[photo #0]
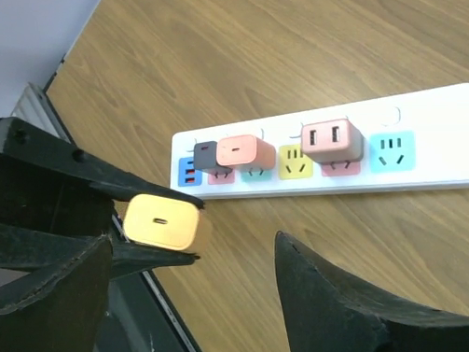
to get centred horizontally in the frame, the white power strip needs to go left.
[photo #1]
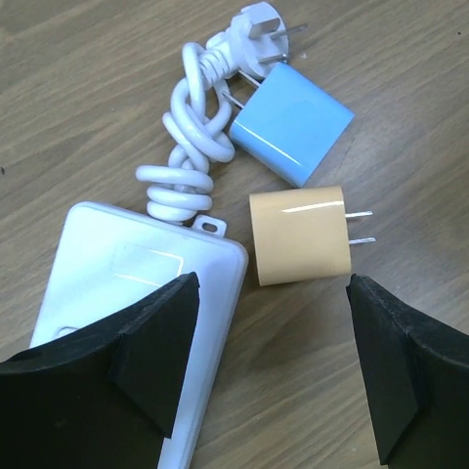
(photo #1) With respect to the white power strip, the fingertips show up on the right side of the frame.
